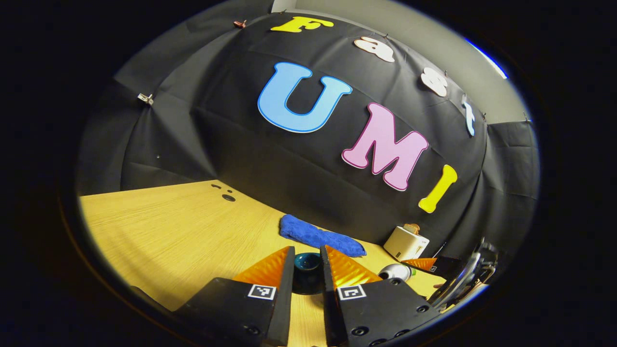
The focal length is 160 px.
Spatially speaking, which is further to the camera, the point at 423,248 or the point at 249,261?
the point at 423,248

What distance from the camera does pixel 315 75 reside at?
561mm

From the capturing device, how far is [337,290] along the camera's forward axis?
0.197ft

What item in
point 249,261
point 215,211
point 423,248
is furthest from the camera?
point 423,248

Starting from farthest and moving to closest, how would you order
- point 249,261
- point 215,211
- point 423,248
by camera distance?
1. point 423,248
2. point 215,211
3. point 249,261

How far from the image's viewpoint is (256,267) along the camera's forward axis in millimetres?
91

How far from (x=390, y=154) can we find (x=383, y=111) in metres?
0.224

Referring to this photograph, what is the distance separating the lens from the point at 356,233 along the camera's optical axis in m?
0.669

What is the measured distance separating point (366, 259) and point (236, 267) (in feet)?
1.552

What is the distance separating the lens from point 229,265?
0.206 metres

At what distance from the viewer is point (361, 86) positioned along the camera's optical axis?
1.902 feet

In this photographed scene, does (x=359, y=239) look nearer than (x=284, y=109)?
No

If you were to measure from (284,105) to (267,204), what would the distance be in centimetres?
49.1

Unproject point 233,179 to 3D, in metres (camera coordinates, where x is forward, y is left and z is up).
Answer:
(0.671, 0.351, -0.028)

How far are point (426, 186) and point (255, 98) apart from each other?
3.042 ft

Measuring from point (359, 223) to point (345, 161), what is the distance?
0.327m

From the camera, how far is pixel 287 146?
616 mm

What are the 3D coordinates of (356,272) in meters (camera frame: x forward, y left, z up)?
(0.084, -0.033, -0.077)

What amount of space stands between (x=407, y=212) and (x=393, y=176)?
0.237m

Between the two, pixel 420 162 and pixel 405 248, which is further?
pixel 420 162

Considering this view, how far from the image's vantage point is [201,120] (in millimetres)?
563

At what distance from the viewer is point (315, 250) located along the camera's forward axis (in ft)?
1.419

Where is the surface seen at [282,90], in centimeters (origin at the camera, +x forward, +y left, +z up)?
(55.5, 11.0, 38.8)
